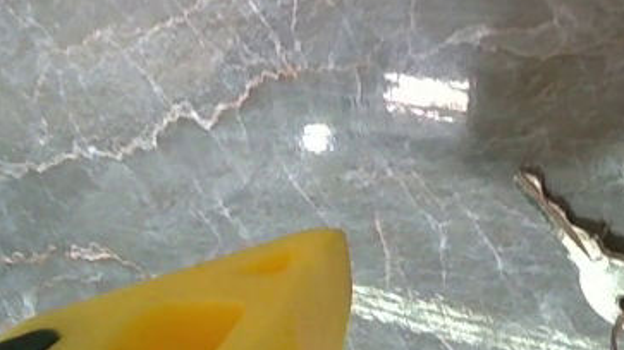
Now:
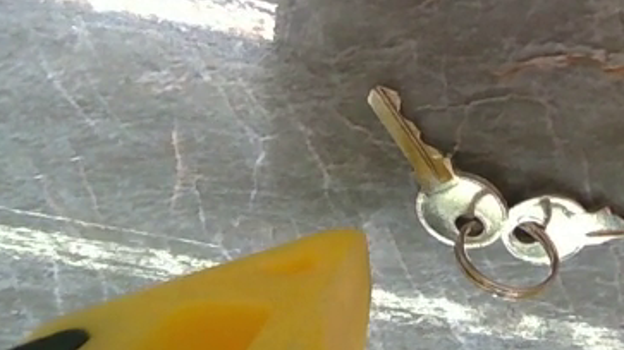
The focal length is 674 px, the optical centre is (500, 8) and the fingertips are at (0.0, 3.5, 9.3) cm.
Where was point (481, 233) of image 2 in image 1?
out of view
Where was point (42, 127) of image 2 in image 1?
[292, 219]
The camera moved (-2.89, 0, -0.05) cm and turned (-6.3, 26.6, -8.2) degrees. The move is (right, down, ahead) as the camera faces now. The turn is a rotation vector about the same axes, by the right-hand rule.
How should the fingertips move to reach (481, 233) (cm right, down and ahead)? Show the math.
Match in image 1: out of view, so can't triangulate
Estimated depth: about 10.3 cm
Right of the camera = (x - centre x) * depth / focal length = (481 - 500) * 10.3 / 674 = -0.3 cm
Down from the camera = (y - centre y) * depth / focal length = (233 - 8) * 10.3 / 674 = 3.4 cm
From the fingertips = (right, down, depth) - fingertips = (-0.3, 3.4, 10.3) - (0.0, 3.5, 9.3) = (-0.3, -0.1, 1.0) cm
Between the fingers? maybe
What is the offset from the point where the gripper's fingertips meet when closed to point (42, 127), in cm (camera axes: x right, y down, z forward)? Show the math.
Match in image 1: (292, 219)
Lens distortion: small
Corrected for the turn = (292, 219) rotated by (6.3, -26.6, 8.2) degrees = (-165, 126)
Shift in x = -165 - 42 = -207 px
Pixels from centre = -165 - 500 = -665 px
Depth = (focal length * move right - pixels from centre * move ahead) / shift = (674 * (-2.89) - (-665) * (-0.05)) / (-207) = (-1947.86 - 33.25) / (-207) = -1981.11 / (-207) = 9.6 cm
Right of the camera = (x - centre x) * depth / focal length = (42 - 500) * 9.6 / 674 = -6.5 cm
Down from the camera = (y - centre y) * depth / focal length = (127 - 8) * 9.6 / 674 = 1.7 cm
From the fingertips = (right, down, depth) - fingertips = (-6.5, 1.7, 9.6) - (0.0, 3.5, 9.3) = (-6.5, -1.8, 0.3) cm
Between the fingers? no
